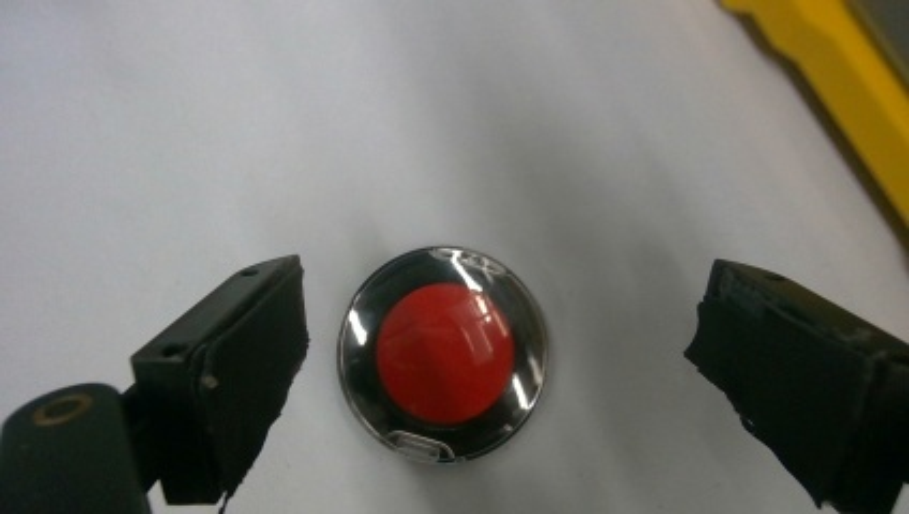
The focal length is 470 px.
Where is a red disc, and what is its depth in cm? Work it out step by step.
Position in the image: (446, 343)
Edges: (445, 283), (445, 422)
Size in pixels = 422 - 283 = 139 px
True size ≈ 4.0 cm
Depth = focal length × true size / size in pixels = 470 × 4.0 / 139 = 13.5 cm
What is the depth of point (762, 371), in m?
0.077
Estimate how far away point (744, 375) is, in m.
0.080
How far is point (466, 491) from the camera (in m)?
0.138
